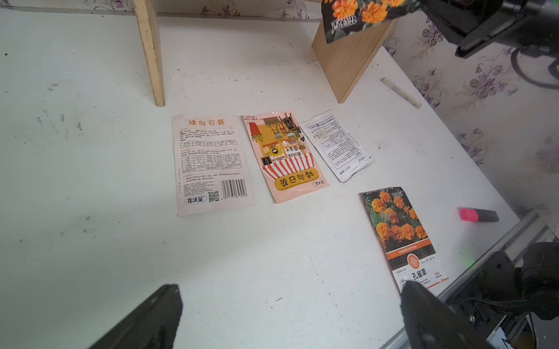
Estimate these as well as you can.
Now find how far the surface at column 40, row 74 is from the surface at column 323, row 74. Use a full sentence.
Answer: The 3D distance between the surface at column 323, row 74 and the surface at column 40, row 74 comes to 53.7 centimetres.
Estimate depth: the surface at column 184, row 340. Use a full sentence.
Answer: Looking through the camera, the surface at column 184, row 340 is about 28.5 centimetres away.
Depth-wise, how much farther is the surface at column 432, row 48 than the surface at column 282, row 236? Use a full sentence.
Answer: The surface at column 432, row 48 sits deeper in the scene than the surface at column 282, row 236, by 31.9 centimetres.
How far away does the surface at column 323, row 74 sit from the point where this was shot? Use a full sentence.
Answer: Measured from the camera, the surface at column 323, row 74 is 57.9 centimetres away.
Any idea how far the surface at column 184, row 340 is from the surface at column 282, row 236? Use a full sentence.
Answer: The surface at column 282, row 236 lies at a distance from the surface at column 184, row 340 of about 16.8 centimetres.
